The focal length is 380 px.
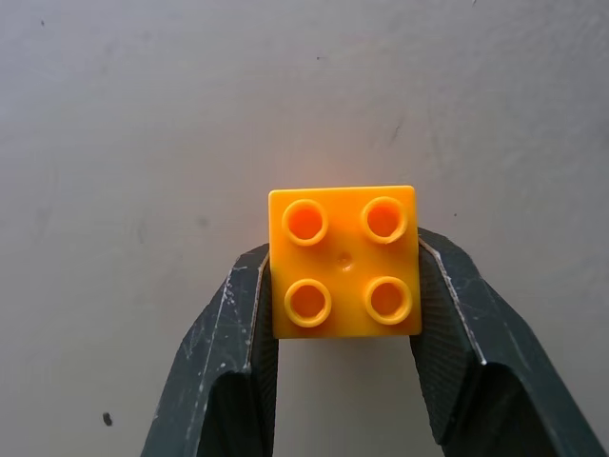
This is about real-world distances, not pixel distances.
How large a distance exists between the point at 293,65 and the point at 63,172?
0.09 meters

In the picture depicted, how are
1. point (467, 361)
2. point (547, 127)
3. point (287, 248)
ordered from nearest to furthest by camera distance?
point (467, 361)
point (287, 248)
point (547, 127)

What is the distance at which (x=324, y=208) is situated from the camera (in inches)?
3.35

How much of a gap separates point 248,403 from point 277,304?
2.6 centimetres

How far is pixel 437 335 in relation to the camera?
73 millimetres

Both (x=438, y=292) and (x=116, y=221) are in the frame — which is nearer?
(x=438, y=292)

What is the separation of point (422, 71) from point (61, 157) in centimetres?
12.3

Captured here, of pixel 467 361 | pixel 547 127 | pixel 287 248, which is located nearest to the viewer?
pixel 467 361

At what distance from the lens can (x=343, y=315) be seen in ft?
0.27

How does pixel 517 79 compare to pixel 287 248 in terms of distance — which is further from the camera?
pixel 517 79

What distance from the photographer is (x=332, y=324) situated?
3.24 inches

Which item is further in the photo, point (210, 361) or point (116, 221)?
point (116, 221)

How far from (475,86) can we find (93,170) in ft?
0.42

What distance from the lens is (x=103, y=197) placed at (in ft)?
0.41

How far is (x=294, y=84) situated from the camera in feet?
0.39

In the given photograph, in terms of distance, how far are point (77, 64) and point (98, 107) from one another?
17 millimetres

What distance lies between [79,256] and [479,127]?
137 millimetres

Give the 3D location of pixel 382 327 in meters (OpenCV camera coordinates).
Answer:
(0.017, 0.021, 0.081)

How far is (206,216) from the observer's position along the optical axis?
120mm

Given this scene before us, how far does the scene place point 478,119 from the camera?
116mm

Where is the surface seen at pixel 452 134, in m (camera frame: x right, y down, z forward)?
(0.046, -0.030, 0.116)

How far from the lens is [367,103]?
117 mm

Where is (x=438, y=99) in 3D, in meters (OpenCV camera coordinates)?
(0.042, -0.041, 0.117)
